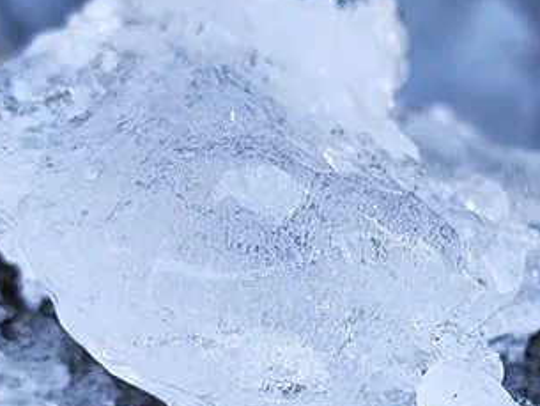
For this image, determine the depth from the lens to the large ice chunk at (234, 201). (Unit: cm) 22.5 cm
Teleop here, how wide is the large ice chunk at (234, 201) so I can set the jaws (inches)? 2.2 in
